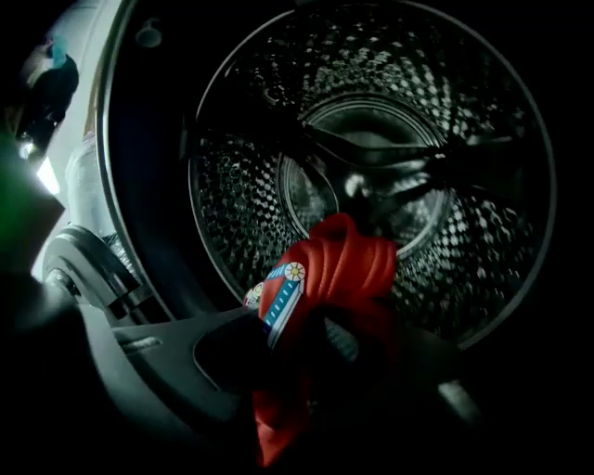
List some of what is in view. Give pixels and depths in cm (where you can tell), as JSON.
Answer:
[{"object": "red garment", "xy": [336, 264]}, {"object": "steel drum", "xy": [372, 139], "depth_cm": 29.5}]

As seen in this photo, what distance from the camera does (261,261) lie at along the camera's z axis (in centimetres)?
35.8

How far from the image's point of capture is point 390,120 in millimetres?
256

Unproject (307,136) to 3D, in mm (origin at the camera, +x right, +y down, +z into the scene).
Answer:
(36, -295, 369)

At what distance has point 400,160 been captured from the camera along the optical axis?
11.33 inches

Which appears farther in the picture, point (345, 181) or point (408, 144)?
point (345, 181)

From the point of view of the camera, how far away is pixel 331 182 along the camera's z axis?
40.9 centimetres

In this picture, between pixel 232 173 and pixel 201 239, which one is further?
pixel 232 173

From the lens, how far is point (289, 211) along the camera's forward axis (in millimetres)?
519

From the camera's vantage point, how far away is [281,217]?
48.0 cm

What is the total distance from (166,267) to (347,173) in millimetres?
460

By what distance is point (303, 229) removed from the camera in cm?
52.9

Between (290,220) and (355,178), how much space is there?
0.27m

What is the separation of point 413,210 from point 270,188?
428mm

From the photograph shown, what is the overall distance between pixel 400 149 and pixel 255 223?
0.43 metres

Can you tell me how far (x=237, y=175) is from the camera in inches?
12.06

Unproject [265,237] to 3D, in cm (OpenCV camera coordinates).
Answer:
(-8.6, 0.6, 39.8)

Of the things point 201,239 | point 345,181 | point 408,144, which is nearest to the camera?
point 201,239
